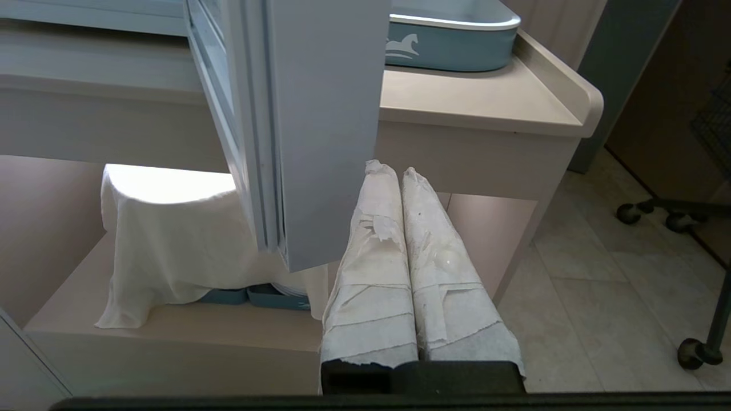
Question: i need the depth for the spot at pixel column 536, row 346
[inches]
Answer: ~46.6 inches

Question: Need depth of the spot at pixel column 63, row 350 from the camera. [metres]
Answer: ~0.719 metres

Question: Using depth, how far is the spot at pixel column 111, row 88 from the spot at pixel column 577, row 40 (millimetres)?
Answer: ~1067 millimetres

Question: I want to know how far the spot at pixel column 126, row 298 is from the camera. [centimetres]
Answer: ~69.0 centimetres

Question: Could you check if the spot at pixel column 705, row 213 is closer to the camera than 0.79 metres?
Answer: No

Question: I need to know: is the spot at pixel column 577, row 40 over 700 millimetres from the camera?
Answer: Yes

